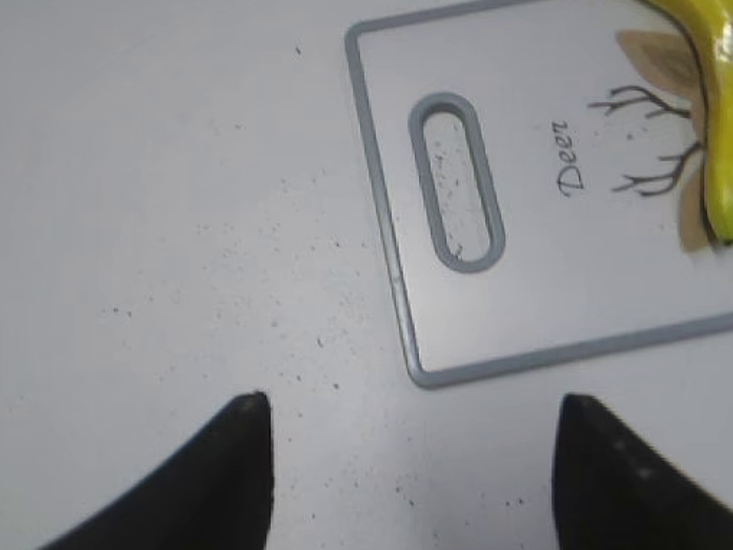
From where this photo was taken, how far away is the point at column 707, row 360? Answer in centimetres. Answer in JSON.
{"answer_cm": 36.3}
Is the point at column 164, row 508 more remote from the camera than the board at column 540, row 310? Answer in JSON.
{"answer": false}
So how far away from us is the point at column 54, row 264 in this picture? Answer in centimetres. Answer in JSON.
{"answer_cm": 41.2}
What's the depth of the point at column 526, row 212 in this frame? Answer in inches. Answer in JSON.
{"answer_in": 15.0}
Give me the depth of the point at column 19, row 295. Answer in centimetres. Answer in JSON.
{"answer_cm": 41.0}
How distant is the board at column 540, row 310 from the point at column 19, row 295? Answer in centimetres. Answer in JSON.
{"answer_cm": 29.0}
